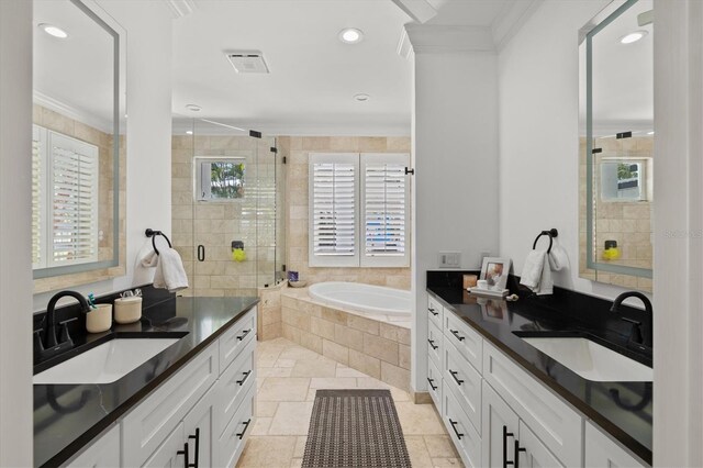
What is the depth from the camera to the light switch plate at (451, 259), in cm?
263.7
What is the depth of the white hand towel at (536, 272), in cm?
188.6
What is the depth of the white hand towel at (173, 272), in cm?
186.2
